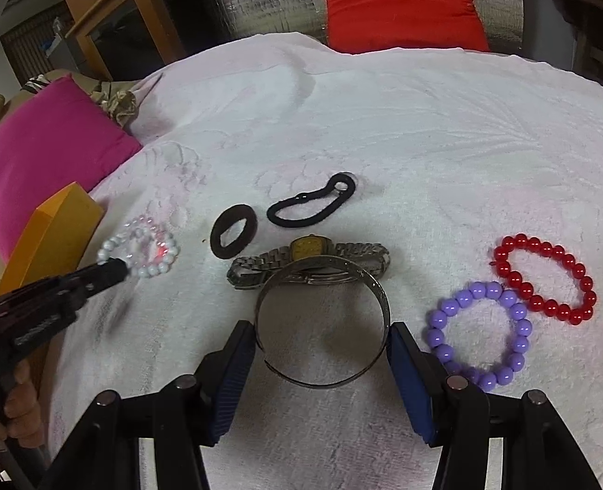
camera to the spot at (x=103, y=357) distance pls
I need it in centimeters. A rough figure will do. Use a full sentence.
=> The image puts the spot at (x=103, y=357) at a depth of 18 centimetres.
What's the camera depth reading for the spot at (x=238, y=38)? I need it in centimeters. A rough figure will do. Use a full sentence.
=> The spot at (x=238, y=38) has a depth from the camera of 81 centimetres.
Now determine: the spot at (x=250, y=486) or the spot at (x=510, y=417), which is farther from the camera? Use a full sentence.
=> Given the spot at (x=250, y=486) and the spot at (x=510, y=417), the farther one from the lens is the spot at (x=250, y=486).
